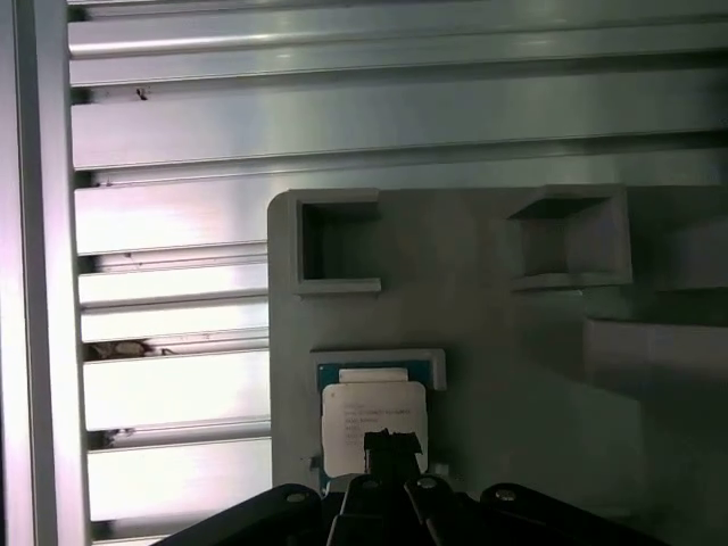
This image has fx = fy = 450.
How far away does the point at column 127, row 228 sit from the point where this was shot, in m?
Approx. 0.205 m.

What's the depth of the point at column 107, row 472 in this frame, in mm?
Approx. 200 mm.

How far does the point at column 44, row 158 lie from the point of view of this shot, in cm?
Approx. 20.6 cm.

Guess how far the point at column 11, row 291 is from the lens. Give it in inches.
Approx. 7.9 in.

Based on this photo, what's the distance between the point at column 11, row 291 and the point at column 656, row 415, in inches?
Approx. 11.7 in.

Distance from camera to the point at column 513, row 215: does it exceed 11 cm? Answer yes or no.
Yes.

